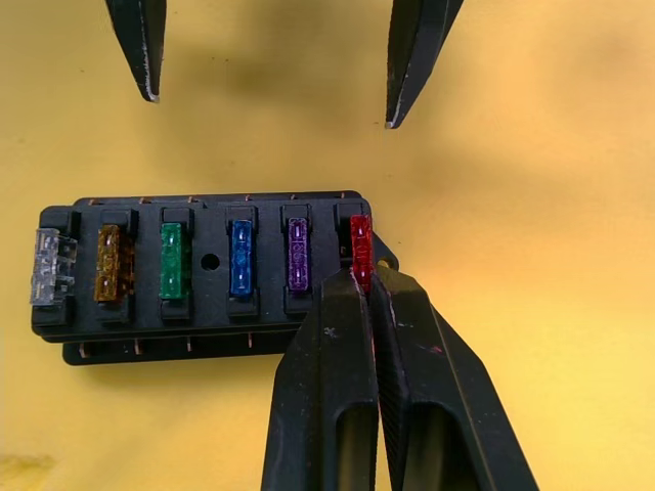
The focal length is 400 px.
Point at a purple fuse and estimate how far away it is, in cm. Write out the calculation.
Location: (299, 235)
Edges: (298, 218), (298, 292)
Apparent size = 292 − 218 = 74 px
Real size ≈ 2.1 cm
Distance = focal length × real size / apparent size = 400 × 2.1 / 74 = 11.4 cm
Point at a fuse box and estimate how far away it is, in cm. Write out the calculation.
Location: (208, 275)
Edges: (31, 284), (397, 264)
Apparent size = √((397 − 31)² + (284 − 264)²) = 367 px
Real size ≈ 10.2 cm
Distance = focal length × real size / apparent size = 400 × 10.2 / 367 = 11.1 cm
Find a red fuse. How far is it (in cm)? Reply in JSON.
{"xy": [360, 222], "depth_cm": 11.3}
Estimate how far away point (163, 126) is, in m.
0.144
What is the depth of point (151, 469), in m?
0.123
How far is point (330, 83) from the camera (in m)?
0.154
